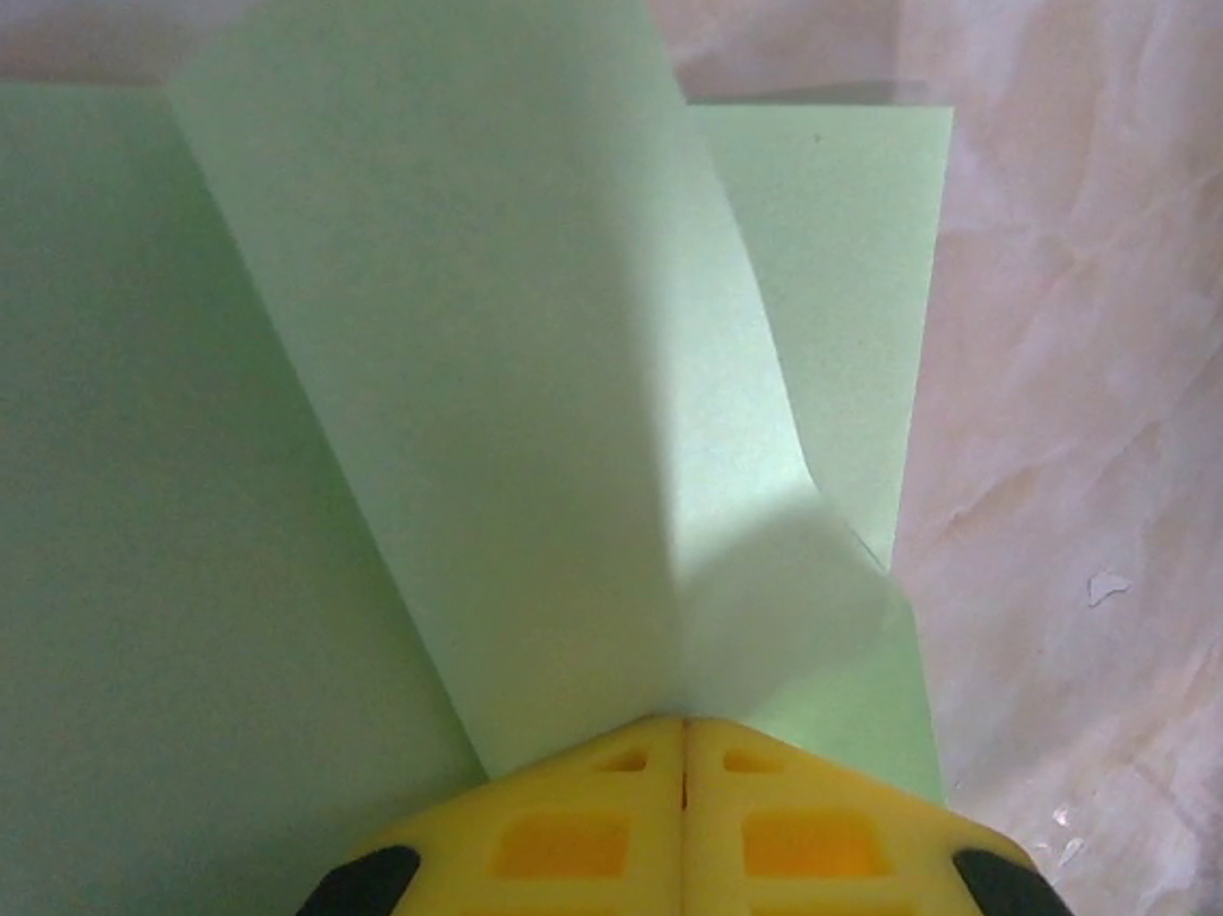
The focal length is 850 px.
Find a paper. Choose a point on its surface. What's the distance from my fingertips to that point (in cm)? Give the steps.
Where the fingertips would meet: at (684, 760), depth ≈ 9.4 cm
Paper: at (832, 189), depth ≈ 8.2 cm
Forward = object depth − fingertip depth = 8.2 − 9.4 = -1.2 cm
Right of the fingertips ≈ 1.4 cm
Down from the fingertips ≈ -5.9 cm
Total distance = √(forward² + right² + down²) = √((-1.2)² + 1.4² + (-5.9)²) = 6.2 cm
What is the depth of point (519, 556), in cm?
7.4
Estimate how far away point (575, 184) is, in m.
0.066
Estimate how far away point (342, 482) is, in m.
0.063
